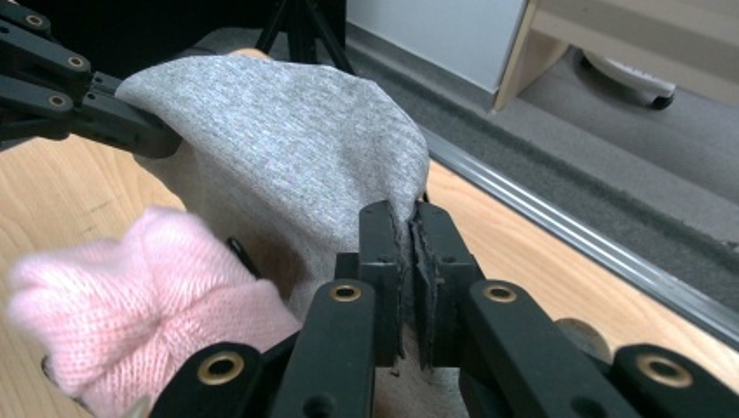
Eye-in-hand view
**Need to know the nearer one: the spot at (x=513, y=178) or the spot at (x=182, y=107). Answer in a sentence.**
It looks like the spot at (x=182, y=107) is nearer.

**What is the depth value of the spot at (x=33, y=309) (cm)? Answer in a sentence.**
That's 8.2 centimeters.

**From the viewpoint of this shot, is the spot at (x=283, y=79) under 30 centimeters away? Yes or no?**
Yes.

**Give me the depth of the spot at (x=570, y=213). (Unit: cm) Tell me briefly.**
About 112.7 centimeters.

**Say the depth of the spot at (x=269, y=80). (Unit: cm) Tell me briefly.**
15.4 centimeters, roughly.

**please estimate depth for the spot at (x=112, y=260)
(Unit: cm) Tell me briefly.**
About 10.7 centimeters from the camera.

